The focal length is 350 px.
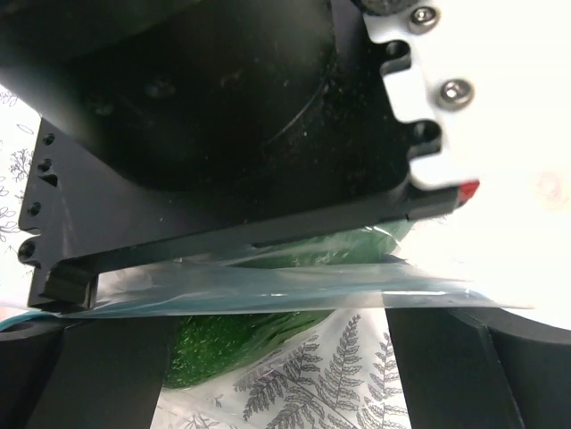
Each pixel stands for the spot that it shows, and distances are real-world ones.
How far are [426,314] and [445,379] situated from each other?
0.018 meters

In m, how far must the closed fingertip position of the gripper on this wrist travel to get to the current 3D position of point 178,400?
0.084

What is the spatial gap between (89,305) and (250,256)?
6.3 centimetres

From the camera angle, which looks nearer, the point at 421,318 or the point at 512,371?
the point at 512,371

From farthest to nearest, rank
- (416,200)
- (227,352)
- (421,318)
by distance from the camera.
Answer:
(227,352) → (421,318) → (416,200)

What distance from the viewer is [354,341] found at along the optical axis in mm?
169

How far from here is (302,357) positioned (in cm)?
16.8

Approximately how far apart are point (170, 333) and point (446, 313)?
0.094 metres

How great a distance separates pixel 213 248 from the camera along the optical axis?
0.222ft

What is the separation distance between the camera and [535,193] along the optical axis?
7.19 inches

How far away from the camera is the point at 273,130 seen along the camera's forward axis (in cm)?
5.9

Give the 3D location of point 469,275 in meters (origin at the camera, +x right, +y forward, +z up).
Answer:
(0.092, 0.175, -0.029)

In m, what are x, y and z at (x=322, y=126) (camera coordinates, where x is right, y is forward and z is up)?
(0.006, 0.061, 0.016)

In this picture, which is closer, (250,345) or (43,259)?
(43,259)

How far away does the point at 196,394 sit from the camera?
16.4 centimetres

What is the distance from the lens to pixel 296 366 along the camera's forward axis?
16.7 cm

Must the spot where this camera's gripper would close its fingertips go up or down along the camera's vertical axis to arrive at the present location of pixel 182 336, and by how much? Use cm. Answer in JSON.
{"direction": "down", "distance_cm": 2.7}

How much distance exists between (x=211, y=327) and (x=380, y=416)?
0.303 feet

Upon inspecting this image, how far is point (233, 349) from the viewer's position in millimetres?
137

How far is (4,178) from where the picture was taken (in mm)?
183

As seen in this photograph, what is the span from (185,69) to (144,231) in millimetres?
32

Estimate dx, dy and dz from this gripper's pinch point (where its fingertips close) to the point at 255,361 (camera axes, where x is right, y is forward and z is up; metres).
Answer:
(-0.013, 0.018, -0.049)

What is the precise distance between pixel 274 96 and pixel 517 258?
0.176m

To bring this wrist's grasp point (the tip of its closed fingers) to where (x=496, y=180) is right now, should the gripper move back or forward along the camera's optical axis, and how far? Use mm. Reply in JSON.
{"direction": "forward", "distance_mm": 35}

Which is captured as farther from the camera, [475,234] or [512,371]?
[475,234]

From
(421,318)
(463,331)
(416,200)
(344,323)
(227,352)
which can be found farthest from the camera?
(344,323)

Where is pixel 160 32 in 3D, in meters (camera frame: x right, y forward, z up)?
(-0.014, 0.038, 0.020)
